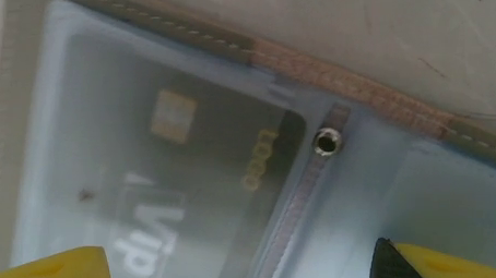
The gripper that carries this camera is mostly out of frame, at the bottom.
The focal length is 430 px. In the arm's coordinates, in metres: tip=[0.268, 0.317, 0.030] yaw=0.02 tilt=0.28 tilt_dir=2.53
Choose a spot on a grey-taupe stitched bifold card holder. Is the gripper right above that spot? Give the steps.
Grey-taupe stitched bifold card holder: pixel (236, 169)
Going straight down, the gripper lands at: (252, 238)
Error right in the picture ~ -0.004 m
Error up in the picture ~ 0.019 m
Picture right, in the arm's axes = (cos(yaw), sin(yaw)) = (cos(0.02), sin(0.02)) = (1.000, 0.020)
Picture up, in the arm's axes = (-sin(yaw), cos(yaw)) = (-0.020, 1.000)
Move = error right * picture right + error up * picture up = -0.004 * (1.000, 0.020) + 0.019 * (-0.020, 1.000) = (-0.004, 0.019) m
Goal = tip + move = (0.268, 0.317) + (-0.004, 0.019) = (0.264, 0.336) m
Length of the move = sqrt((-0.004)**2 + 0.019**2) = 0.019 m
Lined up (within 0.02 m)? 0.019 < 0.02, so yes
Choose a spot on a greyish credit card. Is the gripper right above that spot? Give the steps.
Greyish credit card: pixel (168, 165)
Going straight down, the gripper lands at: (252, 238)
Error right in the picture ~ -0.019 m
Error up in the picture ~ 0.019 m
Picture right, in the arm's axes = (cos(yaw), sin(yaw)) = (cos(0.02), sin(0.02)) = (1.000, 0.020)
Picture up, in the arm's axes = (-sin(yaw), cos(yaw)) = (-0.020, 1.000)
Move = error right * picture right + error up * picture up = -0.019 * (1.000, 0.020) + 0.019 * (-0.020, 1.000) = (-0.019, 0.019) m
Goal = tip + move = (0.268, 0.317) + (-0.019, 0.019) = (0.249, 0.336) m
Length of the move = sqrt((-0.019)**2 + 0.019**2) = 0.027 m
Lined up (within 0.02 m)? 0.027 >= 0.02, so no
